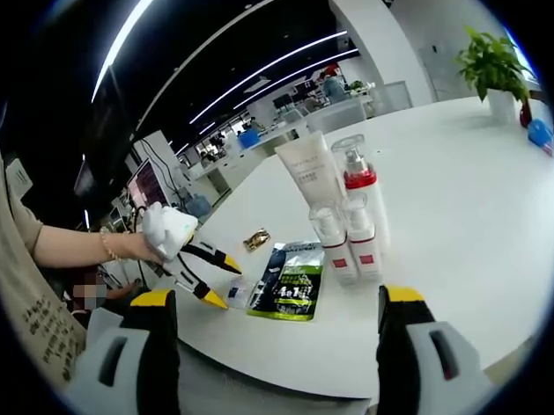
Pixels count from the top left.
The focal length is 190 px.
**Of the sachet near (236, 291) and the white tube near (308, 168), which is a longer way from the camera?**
The sachet.

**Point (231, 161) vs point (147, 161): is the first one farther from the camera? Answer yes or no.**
Yes.

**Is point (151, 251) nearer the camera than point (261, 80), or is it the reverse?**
Point (151, 251).

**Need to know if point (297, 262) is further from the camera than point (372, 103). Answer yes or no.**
No.

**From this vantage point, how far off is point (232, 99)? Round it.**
Approximately 191 inches.

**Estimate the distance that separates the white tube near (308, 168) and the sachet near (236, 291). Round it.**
Approximately 10 inches.

